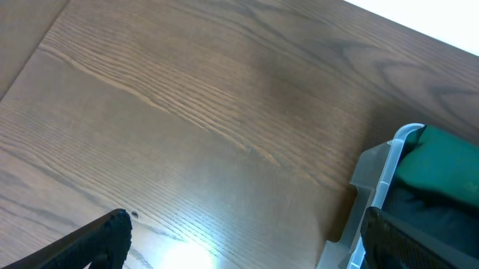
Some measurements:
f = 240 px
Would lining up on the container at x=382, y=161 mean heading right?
yes
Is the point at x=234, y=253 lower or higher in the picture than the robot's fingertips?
lower
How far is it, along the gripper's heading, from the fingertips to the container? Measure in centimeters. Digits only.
20
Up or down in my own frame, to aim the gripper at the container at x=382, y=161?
down
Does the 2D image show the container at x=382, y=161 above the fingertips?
yes
